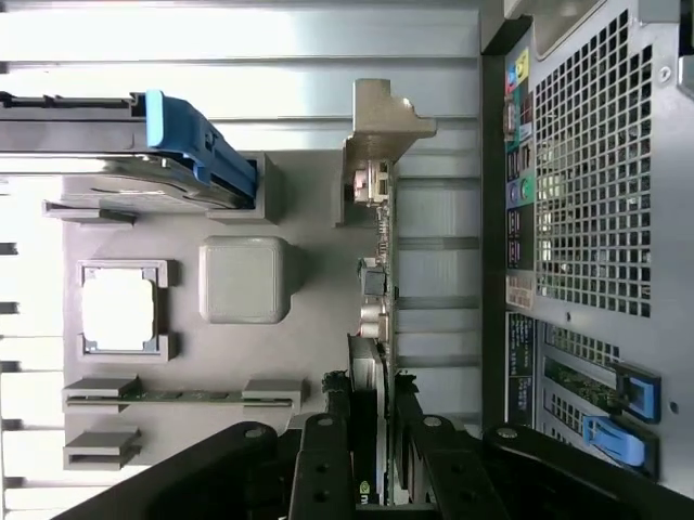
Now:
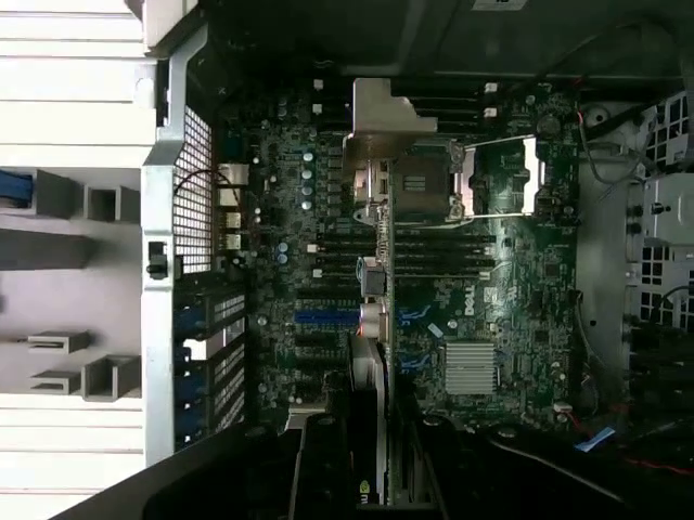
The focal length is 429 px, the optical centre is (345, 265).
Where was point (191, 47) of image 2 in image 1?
out of view
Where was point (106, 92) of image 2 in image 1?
[322, 46]
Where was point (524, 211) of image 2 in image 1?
out of view
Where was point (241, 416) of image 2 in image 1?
hidden
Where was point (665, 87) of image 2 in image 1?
out of view
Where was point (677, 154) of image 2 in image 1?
out of view
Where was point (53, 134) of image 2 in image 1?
[248, 106]
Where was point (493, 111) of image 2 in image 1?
out of view
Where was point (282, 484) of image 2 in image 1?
on the gripper
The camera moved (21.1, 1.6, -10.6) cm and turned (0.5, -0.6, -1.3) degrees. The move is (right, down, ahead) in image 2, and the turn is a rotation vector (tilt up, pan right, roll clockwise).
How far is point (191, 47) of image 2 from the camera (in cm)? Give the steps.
Match in image 1: out of view, so can't triangulate
Depth by eye ≈ 23.4 cm
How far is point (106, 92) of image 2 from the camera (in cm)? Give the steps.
Match in image 1: (322, 46)
Lens distortion: small
Without the rotation = (322, 46) rotated by (-0.5, 0.6, 1.3) degrees = (332, 50)
Parallax in x = 332 - 106 = 226 px
Pixels from centre = 332 - 345 = -13 px
Depth = (focal length * move right - pixels from centre * move ahead) / parallax = (429 * 21.1 - (-13) * (-10.6)) / 226 = (9051.9 - 137.8) / 226 = 8914.1 / 226 = 39.4 cm
